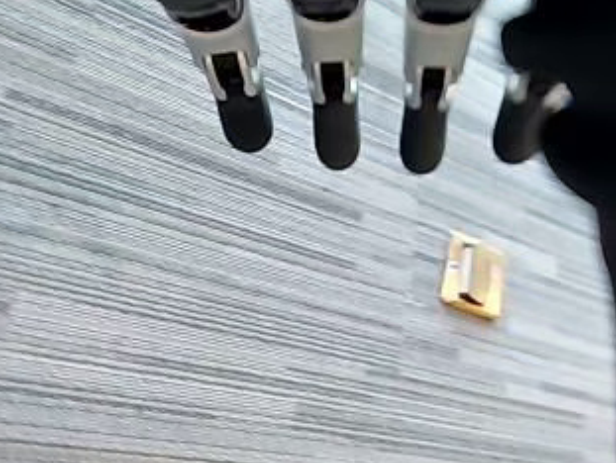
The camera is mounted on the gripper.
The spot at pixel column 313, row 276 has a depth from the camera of 75.5 cm.
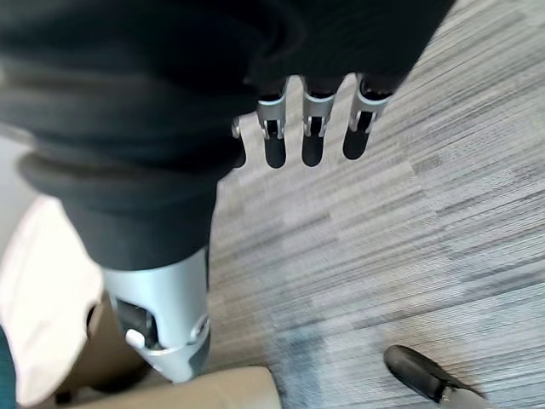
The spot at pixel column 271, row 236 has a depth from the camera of 74.2 cm.
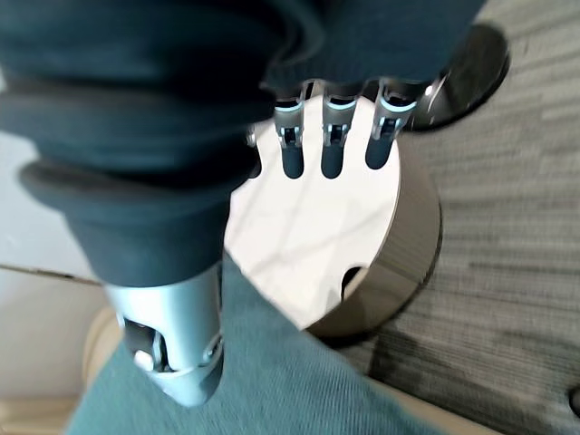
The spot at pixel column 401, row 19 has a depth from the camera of 6.0 cm.
